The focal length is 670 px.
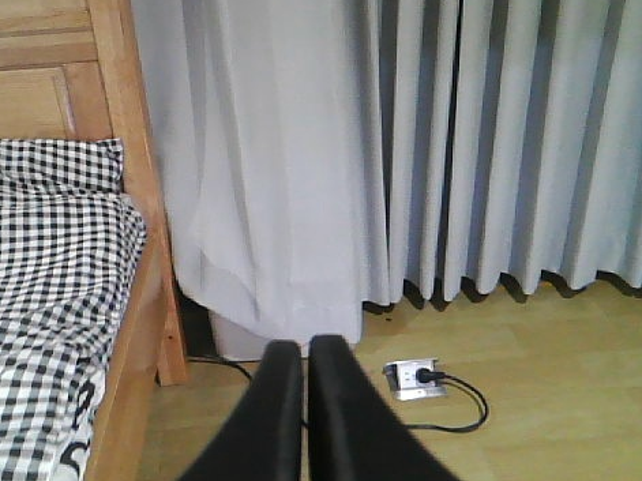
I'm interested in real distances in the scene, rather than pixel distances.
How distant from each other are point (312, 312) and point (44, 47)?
76.5cm

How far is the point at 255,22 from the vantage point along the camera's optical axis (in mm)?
1185

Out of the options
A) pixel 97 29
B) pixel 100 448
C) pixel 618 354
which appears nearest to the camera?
pixel 100 448

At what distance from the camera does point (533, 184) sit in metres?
1.632

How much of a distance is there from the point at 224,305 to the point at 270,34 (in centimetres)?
56.9

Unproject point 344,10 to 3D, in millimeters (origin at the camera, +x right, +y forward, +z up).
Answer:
(46, 1329, 455)

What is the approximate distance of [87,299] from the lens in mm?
917

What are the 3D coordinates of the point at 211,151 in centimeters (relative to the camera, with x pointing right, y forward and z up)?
(-21.7, 133.6, 17.6)

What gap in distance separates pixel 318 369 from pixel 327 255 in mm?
1360

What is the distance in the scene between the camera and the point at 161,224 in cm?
132.8

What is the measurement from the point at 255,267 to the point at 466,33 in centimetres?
66.0

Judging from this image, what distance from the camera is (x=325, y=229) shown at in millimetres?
1445

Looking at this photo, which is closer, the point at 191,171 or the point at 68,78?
the point at 68,78

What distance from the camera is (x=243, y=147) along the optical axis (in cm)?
129.8

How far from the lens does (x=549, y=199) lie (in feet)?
5.390

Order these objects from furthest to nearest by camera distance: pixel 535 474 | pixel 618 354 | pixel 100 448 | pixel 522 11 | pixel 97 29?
pixel 618 354 > pixel 522 11 > pixel 535 474 > pixel 97 29 > pixel 100 448

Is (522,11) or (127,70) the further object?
(522,11)

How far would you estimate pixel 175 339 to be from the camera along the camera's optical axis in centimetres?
147.9

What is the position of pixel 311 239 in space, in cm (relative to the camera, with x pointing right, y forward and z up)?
(-2.0, 144.8, 0.3)

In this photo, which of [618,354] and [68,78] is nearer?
[68,78]

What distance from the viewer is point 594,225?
1.696 meters

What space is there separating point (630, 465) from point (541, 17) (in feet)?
3.031

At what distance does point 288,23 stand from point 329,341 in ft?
4.079
